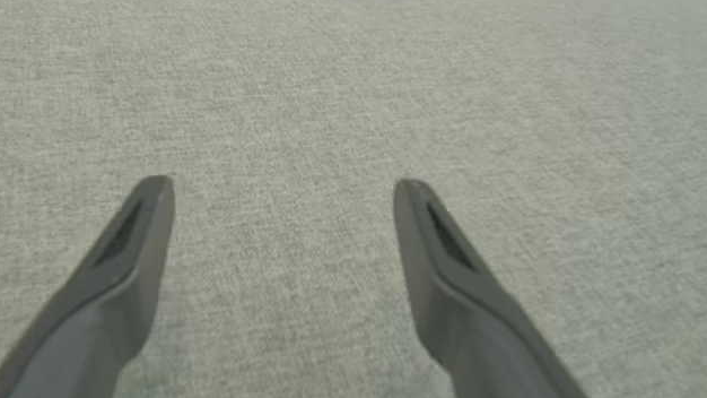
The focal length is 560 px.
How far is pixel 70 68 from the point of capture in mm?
165

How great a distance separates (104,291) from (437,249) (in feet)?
0.164

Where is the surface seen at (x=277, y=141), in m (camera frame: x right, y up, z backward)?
(-0.022, 0.017, -0.161)

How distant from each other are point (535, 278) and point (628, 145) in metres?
0.086

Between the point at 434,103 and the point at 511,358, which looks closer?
the point at 511,358

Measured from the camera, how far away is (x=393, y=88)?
19.8 centimetres

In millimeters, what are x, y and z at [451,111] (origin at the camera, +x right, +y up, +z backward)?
(33, 31, -195)

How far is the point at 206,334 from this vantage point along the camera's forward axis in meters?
0.111

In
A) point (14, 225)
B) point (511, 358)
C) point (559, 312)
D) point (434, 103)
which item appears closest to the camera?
point (511, 358)

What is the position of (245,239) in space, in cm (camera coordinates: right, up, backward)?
(-2.6, -1.0, -13.1)

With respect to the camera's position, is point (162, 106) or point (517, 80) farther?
point (517, 80)

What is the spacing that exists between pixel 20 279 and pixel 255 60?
4.51 inches

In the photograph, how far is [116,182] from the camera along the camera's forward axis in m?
0.133

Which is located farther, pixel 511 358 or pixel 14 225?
pixel 14 225

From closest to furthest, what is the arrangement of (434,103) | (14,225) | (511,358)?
(511,358)
(14,225)
(434,103)

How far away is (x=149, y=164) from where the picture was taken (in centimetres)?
14.1

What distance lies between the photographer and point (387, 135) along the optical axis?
6.95 inches

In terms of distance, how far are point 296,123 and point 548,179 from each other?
3.10 inches

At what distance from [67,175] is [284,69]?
0.089 m

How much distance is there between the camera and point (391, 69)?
21.0 cm

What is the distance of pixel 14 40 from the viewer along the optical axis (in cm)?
17.1

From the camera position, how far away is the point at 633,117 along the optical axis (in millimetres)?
223

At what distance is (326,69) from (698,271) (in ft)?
0.417
